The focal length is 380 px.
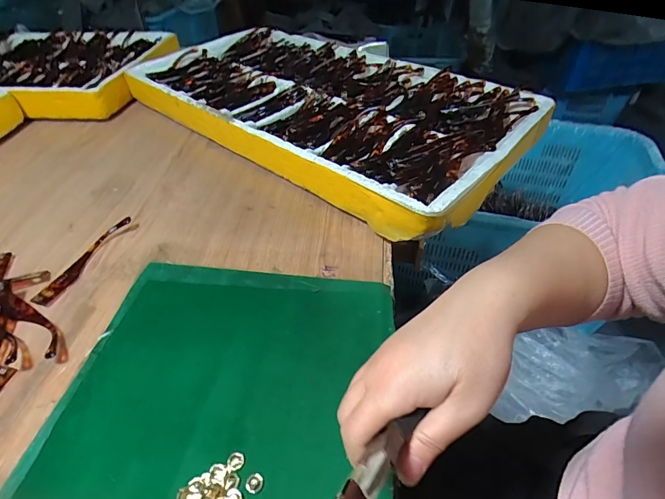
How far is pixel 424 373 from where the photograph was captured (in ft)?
0.673

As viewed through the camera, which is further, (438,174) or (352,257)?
(438,174)

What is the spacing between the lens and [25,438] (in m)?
0.309

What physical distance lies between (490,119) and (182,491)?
0.610m

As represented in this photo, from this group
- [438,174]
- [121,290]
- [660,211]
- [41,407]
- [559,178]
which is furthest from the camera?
[559,178]

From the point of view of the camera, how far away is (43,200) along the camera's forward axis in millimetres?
557

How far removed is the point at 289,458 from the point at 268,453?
1.7 centimetres

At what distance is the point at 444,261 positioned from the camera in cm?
84.5

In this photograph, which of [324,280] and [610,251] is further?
[324,280]

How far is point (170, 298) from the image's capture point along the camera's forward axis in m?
0.401

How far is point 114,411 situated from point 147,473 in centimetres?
6.3

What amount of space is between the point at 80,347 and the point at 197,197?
0.801 feet

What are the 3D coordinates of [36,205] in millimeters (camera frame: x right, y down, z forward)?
(-432, -64, 549)

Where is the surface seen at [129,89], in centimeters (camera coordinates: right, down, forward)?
(-40.9, -32.2, 75.8)

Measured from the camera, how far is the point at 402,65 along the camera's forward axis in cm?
67.7

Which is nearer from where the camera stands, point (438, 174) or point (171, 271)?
point (171, 271)

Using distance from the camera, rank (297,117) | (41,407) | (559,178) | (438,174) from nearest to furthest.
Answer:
1. (41,407)
2. (438,174)
3. (297,117)
4. (559,178)

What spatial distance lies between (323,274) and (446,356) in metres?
0.231

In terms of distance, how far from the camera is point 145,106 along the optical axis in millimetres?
757

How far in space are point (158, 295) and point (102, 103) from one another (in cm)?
49.3

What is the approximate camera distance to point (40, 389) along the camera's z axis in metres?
0.339

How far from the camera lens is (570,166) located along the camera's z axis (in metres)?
1.038

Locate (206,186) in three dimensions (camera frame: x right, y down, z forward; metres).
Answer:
(-0.188, -0.094, 0.559)
